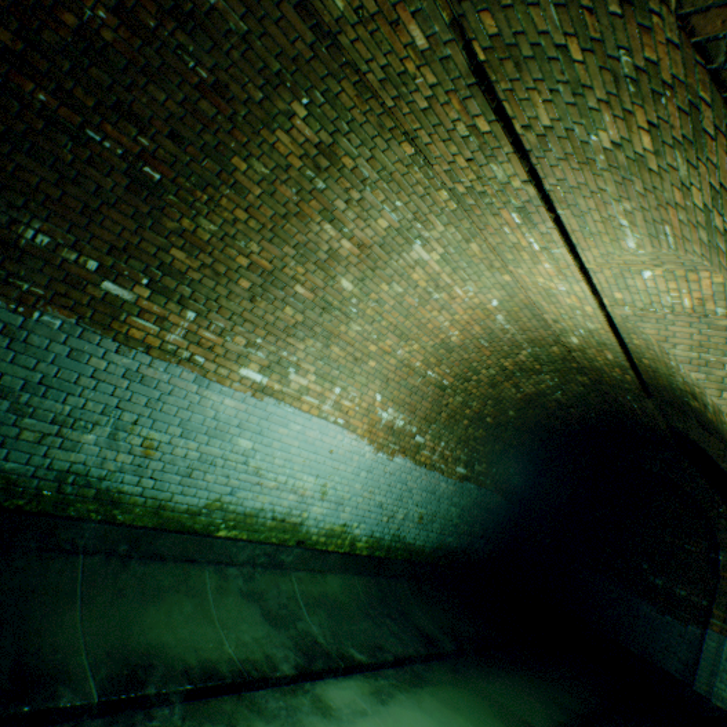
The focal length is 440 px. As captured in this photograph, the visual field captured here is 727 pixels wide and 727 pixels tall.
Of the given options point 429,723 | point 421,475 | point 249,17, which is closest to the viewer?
point 249,17

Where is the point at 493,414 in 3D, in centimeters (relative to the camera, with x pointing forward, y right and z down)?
(839, 252, 96)

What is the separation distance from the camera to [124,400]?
4298mm

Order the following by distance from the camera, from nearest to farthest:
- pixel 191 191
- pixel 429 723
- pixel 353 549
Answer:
pixel 191 191 < pixel 429 723 < pixel 353 549

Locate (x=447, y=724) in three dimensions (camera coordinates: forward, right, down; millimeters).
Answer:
(4840, 914, 3822)

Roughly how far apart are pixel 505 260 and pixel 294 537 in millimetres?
4434

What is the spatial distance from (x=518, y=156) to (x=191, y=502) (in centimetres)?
463

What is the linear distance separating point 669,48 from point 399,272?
3818 mm

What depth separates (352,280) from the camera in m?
5.20

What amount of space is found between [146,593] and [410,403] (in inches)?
161

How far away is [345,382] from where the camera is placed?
6.02m

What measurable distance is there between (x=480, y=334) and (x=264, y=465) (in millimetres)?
3532

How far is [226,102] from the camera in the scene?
3521 millimetres

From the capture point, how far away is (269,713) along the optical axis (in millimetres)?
3923

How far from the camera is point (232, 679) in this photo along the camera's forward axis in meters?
3.95

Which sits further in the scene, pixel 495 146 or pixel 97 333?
pixel 97 333

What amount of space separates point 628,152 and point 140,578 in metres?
5.22

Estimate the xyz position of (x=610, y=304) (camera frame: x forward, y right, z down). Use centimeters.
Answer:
(485, 283, -69)

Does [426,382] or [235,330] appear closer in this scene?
[235,330]

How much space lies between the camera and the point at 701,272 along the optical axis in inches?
144

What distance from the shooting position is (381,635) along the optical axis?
19.5 ft

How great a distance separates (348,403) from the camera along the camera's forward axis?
243 inches
